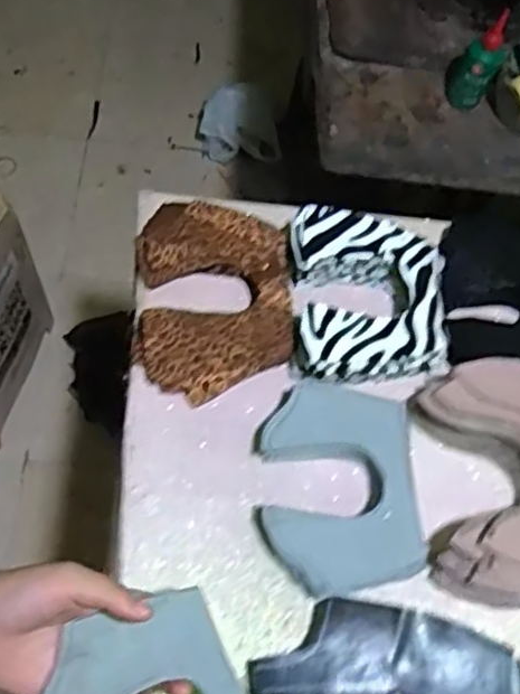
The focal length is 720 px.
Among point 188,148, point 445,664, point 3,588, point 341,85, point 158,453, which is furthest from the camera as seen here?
point 188,148

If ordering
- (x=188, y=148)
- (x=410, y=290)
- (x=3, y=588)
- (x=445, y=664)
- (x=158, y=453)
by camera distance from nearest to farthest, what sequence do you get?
(x=3, y=588) < (x=445, y=664) < (x=158, y=453) < (x=410, y=290) < (x=188, y=148)

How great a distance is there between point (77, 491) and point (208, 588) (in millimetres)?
797

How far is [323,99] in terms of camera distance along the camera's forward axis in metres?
0.801

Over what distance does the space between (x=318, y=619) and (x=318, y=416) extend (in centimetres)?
14.9

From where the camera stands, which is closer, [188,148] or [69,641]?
[69,641]

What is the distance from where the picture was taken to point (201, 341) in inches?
23.98

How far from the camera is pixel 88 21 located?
1.788m

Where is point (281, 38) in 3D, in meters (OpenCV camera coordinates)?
(0.055, -0.799, 1.814)

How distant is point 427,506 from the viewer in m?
0.595

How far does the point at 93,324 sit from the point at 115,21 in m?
0.919

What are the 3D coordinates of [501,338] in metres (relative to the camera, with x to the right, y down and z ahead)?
(0.225, -0.009, 0.684)

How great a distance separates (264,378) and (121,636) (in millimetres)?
252

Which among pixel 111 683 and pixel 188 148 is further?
pixel 188 148

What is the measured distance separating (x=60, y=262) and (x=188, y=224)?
86.8 cm

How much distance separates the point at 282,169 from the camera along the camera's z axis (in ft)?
5.129

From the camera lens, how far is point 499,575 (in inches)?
20.73

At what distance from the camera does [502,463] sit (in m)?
0.615

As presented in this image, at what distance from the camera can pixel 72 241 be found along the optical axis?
1.467 m

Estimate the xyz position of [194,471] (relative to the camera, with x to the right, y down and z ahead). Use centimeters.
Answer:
(-5.3, 9.9, 58.5)

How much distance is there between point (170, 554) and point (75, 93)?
140.9 cm

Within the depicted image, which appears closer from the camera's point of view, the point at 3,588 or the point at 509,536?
the point at 3,588

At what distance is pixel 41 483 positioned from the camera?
127.2cm
